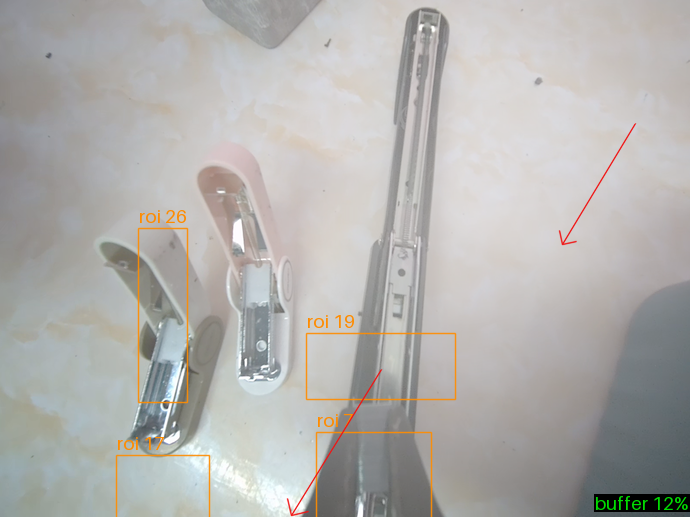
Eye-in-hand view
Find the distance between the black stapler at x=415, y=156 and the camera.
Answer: I'd estimate 15.5 cm.
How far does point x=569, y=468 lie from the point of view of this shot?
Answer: Maybe 13.9 cm.
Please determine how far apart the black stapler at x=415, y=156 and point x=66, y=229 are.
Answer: Looks like 20.9 cm.
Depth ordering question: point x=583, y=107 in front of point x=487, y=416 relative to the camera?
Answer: No
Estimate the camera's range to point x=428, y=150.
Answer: Around 15.6 cm.
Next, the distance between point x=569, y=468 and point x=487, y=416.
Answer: About 4.7 cm, straight-line.
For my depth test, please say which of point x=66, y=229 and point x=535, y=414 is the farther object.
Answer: Point x=66, y=229 is farther.
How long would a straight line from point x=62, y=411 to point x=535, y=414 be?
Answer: That's roughly 24.9 cm.
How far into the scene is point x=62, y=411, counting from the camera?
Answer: Around 16.4 cm.
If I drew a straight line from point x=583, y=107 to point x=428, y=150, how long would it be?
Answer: Roughly 12.7 cm in a straight line.
